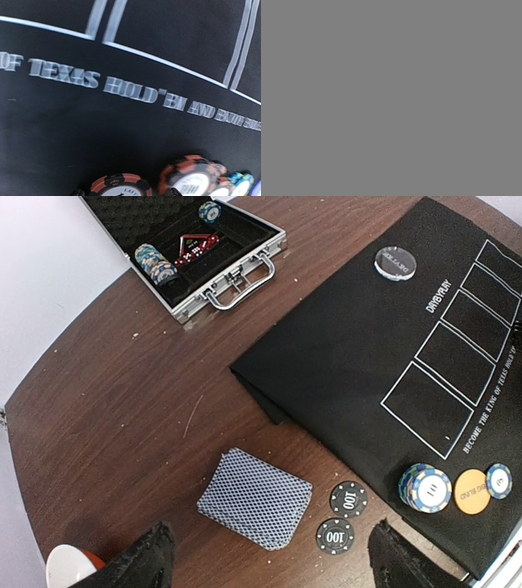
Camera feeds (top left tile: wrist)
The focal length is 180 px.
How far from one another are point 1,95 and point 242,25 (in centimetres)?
13.0

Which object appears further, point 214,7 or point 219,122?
point 219,122

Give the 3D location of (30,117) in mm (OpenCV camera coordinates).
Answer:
(-44, 9, 69)

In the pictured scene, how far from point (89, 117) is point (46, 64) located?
30 millimetres

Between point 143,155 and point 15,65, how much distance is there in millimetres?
76

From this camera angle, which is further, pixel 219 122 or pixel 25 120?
pixel 219 122

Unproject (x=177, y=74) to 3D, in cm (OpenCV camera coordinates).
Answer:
(2.2, -1.1, 8.2)

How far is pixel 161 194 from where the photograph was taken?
0.097 metres

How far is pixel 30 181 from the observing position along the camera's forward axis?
7.7cm

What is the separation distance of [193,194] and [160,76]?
0.081 meters

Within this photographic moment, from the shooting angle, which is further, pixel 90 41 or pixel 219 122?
pixel 219 122

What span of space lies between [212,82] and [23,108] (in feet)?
0.309

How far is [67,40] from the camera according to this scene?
0.211ft

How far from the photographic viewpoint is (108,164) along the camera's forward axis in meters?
0.087

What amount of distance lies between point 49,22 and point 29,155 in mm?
62

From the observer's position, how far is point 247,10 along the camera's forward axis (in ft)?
0.266

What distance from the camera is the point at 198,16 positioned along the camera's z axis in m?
0.076

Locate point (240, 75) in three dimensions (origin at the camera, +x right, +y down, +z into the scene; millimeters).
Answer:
(67, -14, 93)

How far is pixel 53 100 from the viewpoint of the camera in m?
0.070

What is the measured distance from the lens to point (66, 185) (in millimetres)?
84

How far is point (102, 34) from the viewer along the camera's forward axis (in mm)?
67
